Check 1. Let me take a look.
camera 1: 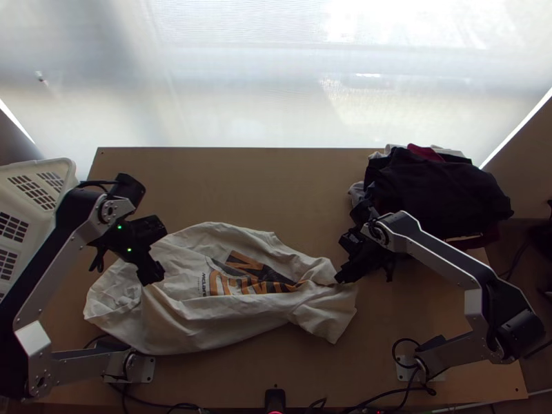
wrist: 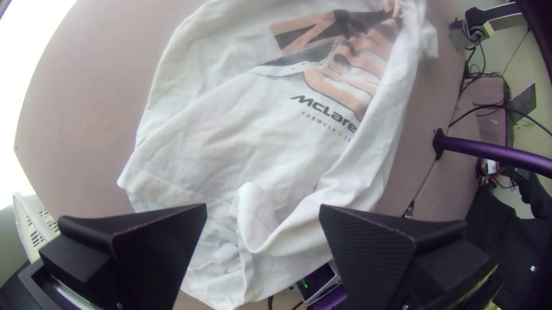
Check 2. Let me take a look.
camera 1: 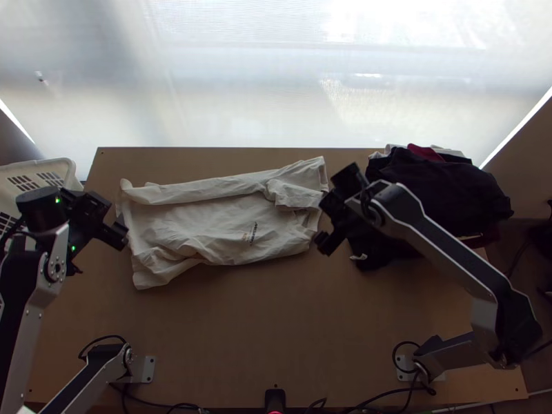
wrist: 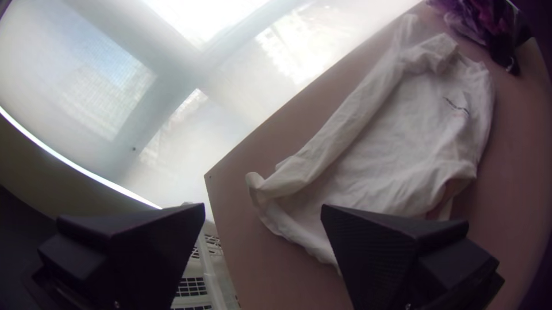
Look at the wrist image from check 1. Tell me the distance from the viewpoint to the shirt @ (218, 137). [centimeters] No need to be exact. Roughly 20 cm.
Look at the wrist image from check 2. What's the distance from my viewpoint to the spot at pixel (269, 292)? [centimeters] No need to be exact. I'd estimate 30 cm.
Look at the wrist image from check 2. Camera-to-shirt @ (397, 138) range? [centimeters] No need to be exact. Close to 29 cm.
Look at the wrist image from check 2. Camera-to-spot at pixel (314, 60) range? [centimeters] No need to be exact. It's 61 cm away.
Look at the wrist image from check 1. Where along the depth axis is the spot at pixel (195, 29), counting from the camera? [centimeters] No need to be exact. Depth: 18 cm.
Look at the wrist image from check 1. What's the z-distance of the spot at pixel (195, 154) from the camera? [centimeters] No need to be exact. It's 20 cm away.
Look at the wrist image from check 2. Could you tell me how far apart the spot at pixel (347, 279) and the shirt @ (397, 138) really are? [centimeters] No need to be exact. About 31 cm apart.
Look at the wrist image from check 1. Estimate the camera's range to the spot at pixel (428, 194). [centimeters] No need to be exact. Estimated at 30 cm.
